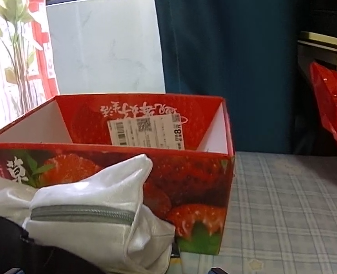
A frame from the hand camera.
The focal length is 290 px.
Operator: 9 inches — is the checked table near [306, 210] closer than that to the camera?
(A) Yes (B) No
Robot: (B) No
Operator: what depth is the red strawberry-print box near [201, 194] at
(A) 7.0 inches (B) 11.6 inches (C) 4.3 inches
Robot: (B) 11.6 inches
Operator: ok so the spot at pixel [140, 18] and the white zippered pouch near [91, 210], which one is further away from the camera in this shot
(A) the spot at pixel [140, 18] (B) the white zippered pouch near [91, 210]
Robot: (A) the spot at pixel [140, 18]
